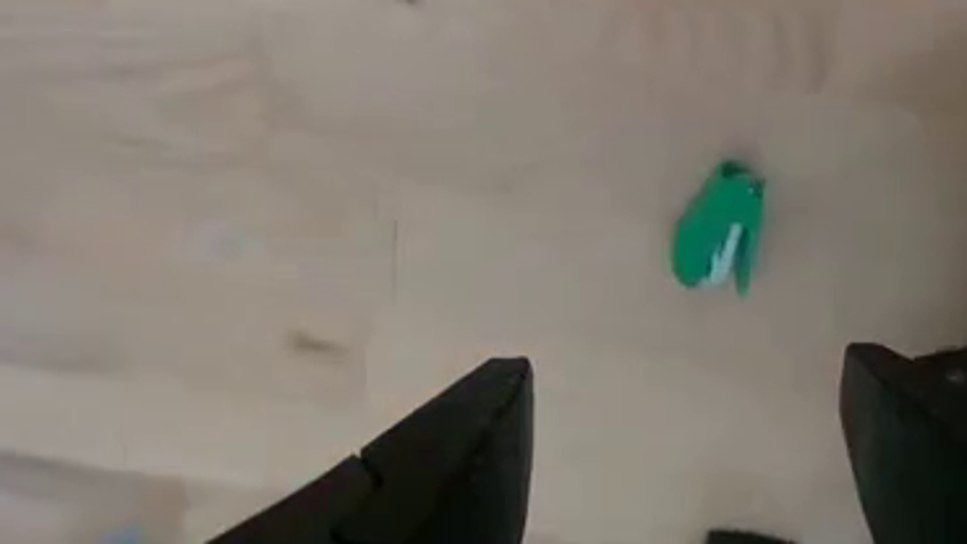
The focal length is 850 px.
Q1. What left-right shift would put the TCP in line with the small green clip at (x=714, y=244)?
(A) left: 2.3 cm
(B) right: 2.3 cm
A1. B

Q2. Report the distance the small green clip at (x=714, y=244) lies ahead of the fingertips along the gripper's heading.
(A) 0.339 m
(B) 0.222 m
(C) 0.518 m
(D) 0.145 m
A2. D

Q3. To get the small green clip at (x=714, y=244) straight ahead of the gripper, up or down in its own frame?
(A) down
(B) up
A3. A

